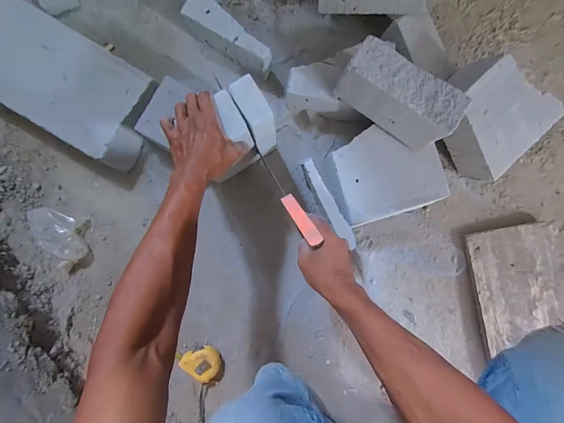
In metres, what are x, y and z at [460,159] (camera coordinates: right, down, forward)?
(0.373, -0.108, 0.572)

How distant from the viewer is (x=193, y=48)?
0.626 m

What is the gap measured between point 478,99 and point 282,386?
1.777ft

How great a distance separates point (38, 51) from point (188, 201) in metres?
0.526

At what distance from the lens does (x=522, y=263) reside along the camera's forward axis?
1.903ft

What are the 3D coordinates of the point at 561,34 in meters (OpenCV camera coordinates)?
(0.636, -0.402, 0.622)

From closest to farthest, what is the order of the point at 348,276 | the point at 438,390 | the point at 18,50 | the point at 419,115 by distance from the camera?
the point at 438,390 < the point at 348,276 < the point at 419,115 < the point at 18,50

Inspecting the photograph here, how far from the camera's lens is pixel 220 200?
0.596m

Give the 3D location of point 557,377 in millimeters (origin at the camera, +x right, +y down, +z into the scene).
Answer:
(297, 179, 295)

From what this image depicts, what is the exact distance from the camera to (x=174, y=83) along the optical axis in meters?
0.543

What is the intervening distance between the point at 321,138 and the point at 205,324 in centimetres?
48.4

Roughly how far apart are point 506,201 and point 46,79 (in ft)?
3.293

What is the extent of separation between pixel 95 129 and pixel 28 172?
0.205 m

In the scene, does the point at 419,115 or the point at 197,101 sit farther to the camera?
the point at 419,115

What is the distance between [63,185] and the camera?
0.615 meters

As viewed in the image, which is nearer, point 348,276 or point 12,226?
point 348,276

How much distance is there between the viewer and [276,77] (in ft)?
2.047

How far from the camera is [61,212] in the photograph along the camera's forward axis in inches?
23.39

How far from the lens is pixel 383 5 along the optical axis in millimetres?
520

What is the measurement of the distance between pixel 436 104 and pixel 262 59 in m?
0.333

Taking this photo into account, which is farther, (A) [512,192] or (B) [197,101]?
(A) [512,192]

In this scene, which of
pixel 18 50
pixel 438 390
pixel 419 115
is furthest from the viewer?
pixel 18 50

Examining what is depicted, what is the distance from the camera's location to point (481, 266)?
0.582 meters
